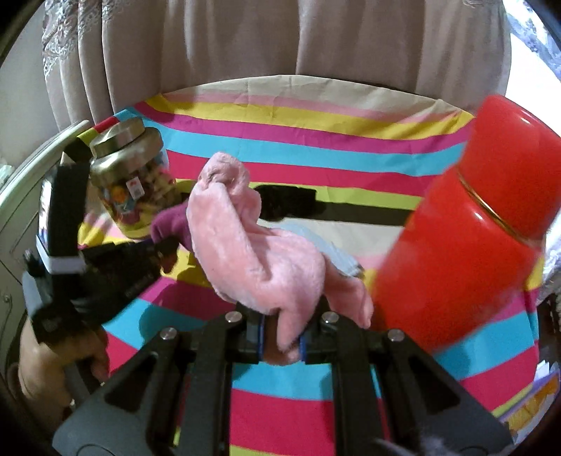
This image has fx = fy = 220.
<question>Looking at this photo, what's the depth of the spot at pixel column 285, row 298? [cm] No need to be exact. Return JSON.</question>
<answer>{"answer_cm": 8}</answer>
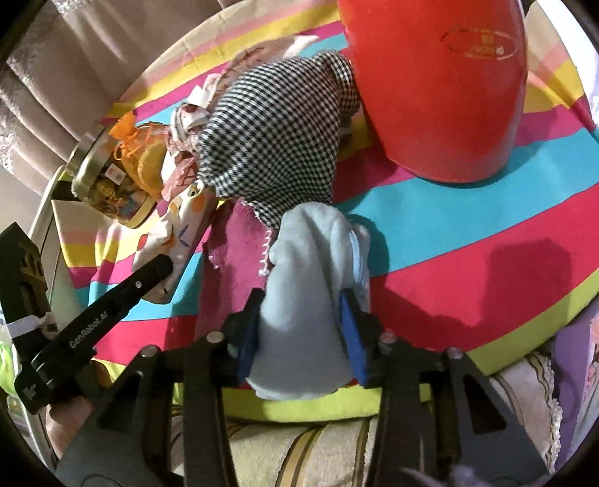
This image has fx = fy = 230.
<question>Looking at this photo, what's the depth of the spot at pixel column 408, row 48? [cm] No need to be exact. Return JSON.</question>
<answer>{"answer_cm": 7}</answer>
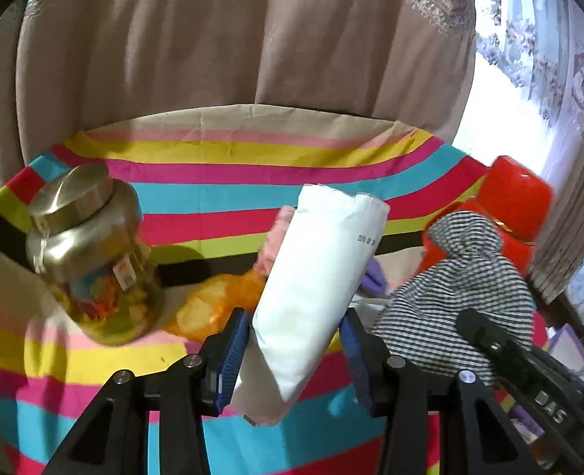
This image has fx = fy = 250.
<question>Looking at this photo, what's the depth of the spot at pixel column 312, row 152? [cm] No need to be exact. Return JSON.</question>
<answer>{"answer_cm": 52}</answer>
